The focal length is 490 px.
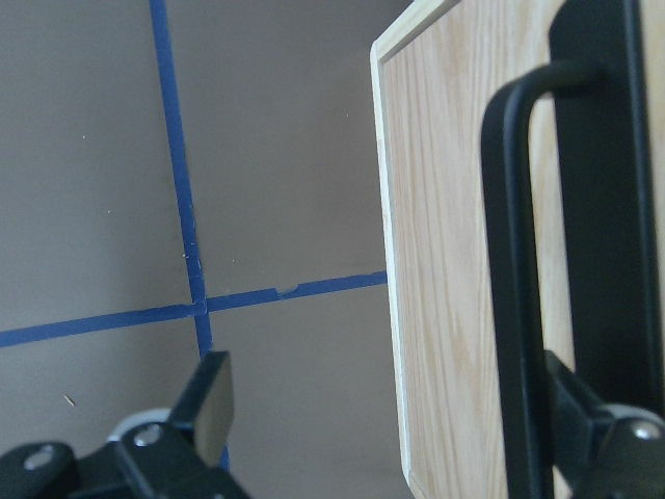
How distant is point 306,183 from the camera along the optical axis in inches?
13.49

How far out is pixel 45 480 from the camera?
0.285ft

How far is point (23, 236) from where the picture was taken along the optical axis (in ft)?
1.001

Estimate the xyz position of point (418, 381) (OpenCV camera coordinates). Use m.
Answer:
(0.053, 0.091, 0.334)

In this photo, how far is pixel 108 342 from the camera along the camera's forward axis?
0.324 meters

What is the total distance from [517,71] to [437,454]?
238 mm

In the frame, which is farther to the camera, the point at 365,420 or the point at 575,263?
the point at 365,420

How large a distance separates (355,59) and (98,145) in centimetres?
18.1

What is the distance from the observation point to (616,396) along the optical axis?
14.5 cm

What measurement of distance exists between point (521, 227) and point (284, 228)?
23.2cm

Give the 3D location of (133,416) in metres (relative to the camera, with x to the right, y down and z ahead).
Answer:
(-0.142, 0.115, 0.332)

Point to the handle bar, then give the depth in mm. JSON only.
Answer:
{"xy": [514, 260], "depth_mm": 129}

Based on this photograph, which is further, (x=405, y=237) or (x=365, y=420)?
(x=365, y=420)

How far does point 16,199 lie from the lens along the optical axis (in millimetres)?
302

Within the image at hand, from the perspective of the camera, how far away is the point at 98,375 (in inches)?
12.78

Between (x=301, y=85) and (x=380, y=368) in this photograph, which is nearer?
(x=301, y=85)

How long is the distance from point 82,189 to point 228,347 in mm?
141

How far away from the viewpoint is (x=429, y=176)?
0.918ft
